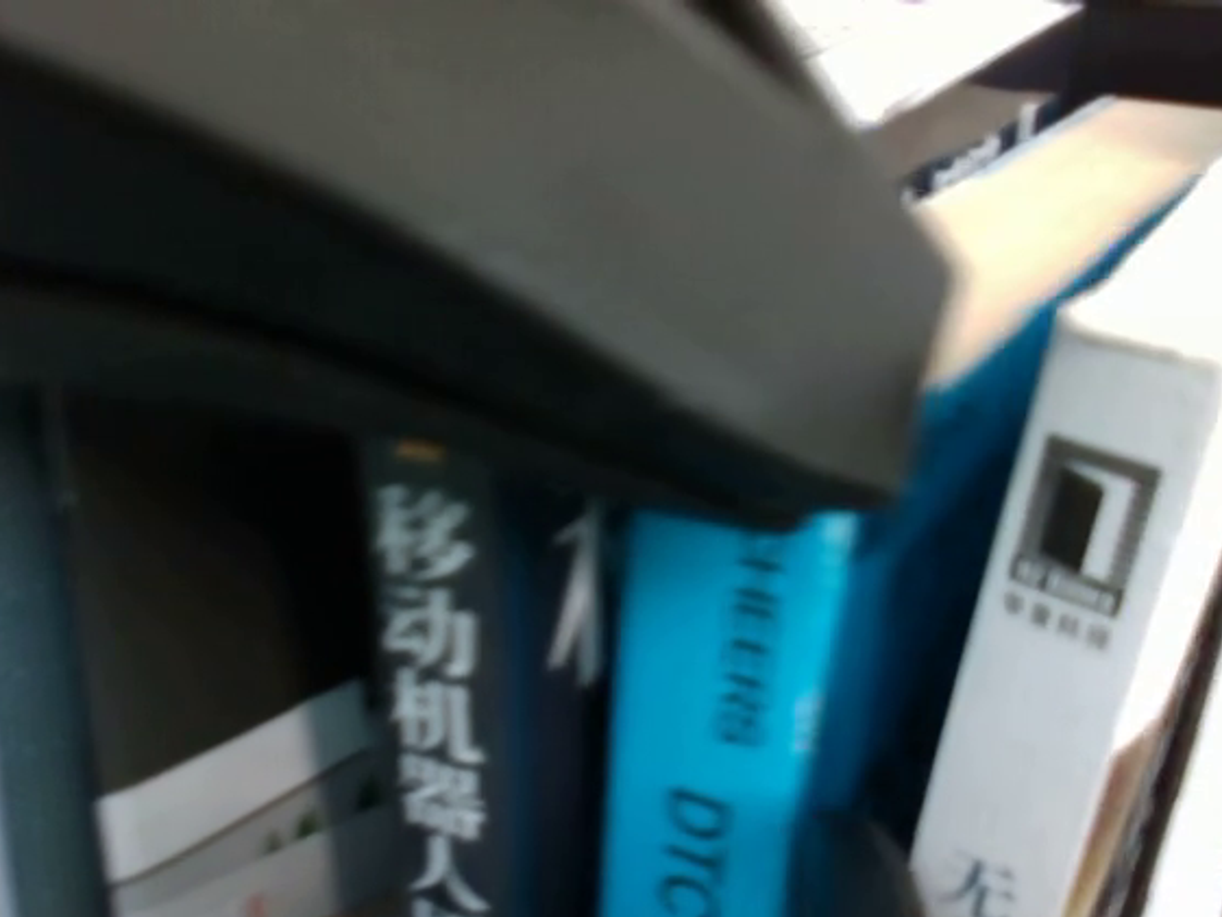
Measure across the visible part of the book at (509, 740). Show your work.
Actual size: about 1.9 cm
Opposite edges: (393, 748), (602, 734)
Size in the image = sqrt((602 - 393)^2 + (748 - 734)^2) = 209 px
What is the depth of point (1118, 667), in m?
0.097
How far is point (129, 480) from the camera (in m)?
0.101
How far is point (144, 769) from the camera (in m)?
0.108
